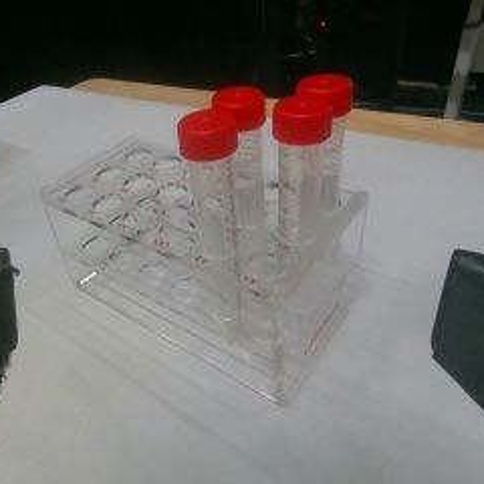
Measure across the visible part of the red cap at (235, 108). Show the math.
True size ≈ 1.7 cm
Edge pixels: (218, 108), (263, 108)
Size in pixels = 263 − 218 = 45 px
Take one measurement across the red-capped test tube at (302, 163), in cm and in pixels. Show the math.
True size ≈ 5.9 cm
Edge pixels: (302, 97), (302, 245)
Size in pixels = 245 − 97 = 148 px
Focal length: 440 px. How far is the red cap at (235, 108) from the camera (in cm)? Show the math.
Depth = focal length × true size / size in pixels = 440 × 1.7 / 45 = 16.6 cm
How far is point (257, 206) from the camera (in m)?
0.191
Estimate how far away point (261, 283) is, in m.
0.168
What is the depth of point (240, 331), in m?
0.197
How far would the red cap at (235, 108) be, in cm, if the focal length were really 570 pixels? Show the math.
Depth = focal length × true size / size in pixels = 570 × 1.7 / 45 = 21.5 cm
